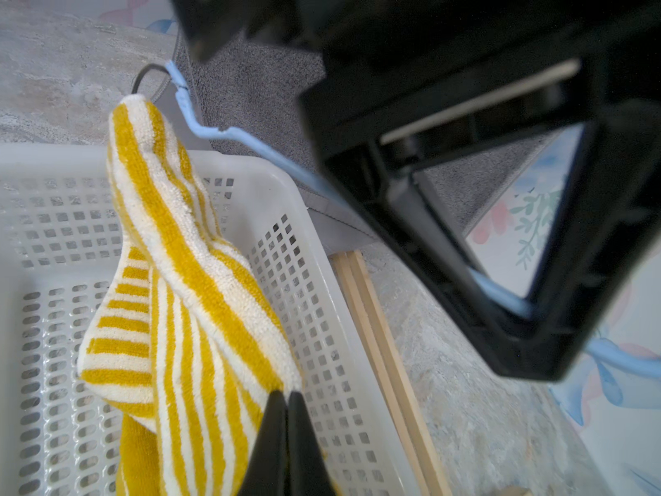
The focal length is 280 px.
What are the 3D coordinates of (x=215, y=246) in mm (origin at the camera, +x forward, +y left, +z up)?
(121, 53, 1)

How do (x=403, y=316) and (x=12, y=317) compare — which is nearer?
(x=12, y=317)

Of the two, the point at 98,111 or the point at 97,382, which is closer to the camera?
the point at 97,382

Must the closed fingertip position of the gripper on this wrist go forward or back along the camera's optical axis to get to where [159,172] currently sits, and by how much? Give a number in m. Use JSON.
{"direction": "forward", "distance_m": 0.028}

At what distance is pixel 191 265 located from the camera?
0.111 meters

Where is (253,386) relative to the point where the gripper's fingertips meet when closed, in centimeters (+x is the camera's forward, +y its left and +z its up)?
(0.2, 1.5, 0.5)

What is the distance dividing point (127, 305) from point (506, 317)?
206 millimetres

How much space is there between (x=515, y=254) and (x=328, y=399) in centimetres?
44.1

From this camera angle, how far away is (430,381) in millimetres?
367

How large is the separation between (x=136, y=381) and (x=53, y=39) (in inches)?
17.00

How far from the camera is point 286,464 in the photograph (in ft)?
0.204

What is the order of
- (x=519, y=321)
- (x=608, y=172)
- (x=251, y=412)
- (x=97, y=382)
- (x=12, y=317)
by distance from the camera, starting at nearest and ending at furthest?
(x=608, y=172) → (x=519, y=321) → (x=251, y=412) → (x=97, y=382) → (x=12, y=317)

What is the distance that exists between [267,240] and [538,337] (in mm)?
220

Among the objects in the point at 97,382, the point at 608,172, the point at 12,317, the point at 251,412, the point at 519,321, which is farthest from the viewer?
the point at 12,317

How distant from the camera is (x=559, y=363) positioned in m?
0.077

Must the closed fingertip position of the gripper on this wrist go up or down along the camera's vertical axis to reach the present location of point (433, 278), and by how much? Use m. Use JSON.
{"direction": "up", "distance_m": 0.043}

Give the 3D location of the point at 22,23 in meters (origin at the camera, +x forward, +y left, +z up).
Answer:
(0.297, 0.389, 0.266)

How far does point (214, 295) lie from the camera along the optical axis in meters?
0.106

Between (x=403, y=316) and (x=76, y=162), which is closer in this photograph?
(x=76, y=162)

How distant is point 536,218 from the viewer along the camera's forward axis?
488 mm

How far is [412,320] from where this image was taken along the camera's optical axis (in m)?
0.400

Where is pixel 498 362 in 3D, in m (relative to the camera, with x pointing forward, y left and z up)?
(0.084, -0.045, -0.029)

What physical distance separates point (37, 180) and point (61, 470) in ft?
0.602

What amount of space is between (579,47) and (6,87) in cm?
46.1

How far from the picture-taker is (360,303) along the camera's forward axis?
332mm

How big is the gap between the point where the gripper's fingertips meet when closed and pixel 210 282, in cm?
5.4

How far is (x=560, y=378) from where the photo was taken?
8.0 centimetres
